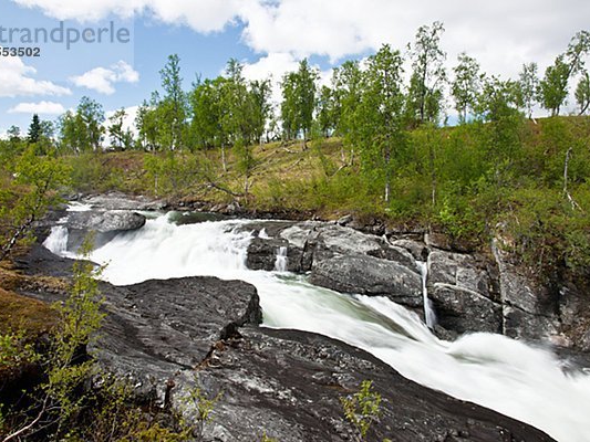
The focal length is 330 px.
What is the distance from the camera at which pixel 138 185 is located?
163 feet

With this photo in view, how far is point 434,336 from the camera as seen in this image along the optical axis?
44.7ft

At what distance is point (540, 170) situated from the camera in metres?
25.1

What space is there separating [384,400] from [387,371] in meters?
1.57

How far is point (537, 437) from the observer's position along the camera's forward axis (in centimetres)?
649

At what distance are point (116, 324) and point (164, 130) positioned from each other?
138ft

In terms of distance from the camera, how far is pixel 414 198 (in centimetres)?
2223

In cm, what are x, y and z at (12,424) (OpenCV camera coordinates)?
(-367, 266, 431)

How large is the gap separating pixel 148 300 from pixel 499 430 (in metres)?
9.84

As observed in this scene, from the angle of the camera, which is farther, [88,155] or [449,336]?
[88,155]

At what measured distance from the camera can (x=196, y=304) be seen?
34.0ft

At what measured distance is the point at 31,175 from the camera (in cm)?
732

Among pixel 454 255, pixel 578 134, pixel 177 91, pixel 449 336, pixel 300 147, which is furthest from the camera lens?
pixel 300 147

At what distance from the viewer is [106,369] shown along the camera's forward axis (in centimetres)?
608

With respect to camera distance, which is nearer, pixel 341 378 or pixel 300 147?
pixel 341 378

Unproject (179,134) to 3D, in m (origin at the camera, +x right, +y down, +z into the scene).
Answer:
(-17.12, -12.94, 48.99)

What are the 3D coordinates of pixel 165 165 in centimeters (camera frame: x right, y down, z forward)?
(-1386, -599, 3527)

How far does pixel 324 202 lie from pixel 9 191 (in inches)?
866

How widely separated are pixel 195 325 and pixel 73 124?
74.0 meters

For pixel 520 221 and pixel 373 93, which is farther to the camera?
pixel 373 93

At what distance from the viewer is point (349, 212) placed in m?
24.2

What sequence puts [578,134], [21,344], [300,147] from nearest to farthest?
[21,344] < [578,134] < [300,147]

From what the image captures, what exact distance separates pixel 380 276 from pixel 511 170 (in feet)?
42.0
